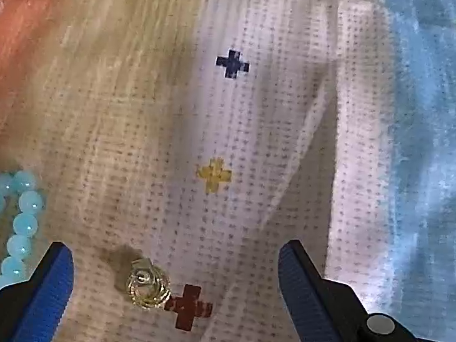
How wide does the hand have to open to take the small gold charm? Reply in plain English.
1.8 centimetres, roughly.
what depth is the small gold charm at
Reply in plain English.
15.4 centimetres.
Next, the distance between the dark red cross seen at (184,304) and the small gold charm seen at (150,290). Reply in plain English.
My estimate is 1.6 centimetres.
